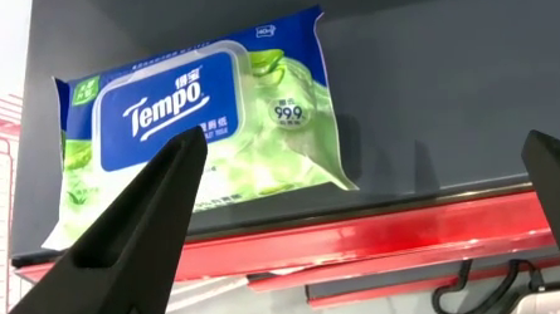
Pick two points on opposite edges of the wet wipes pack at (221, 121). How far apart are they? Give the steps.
True size ≈ 17.7 cm
Edge pixels: (63, 154), (330, 99)
Size in the image = √((330 − 63)² + (154 − 99)²) = 273 px
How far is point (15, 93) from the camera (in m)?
0.63
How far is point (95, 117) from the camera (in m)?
0.27
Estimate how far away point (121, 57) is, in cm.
31.7
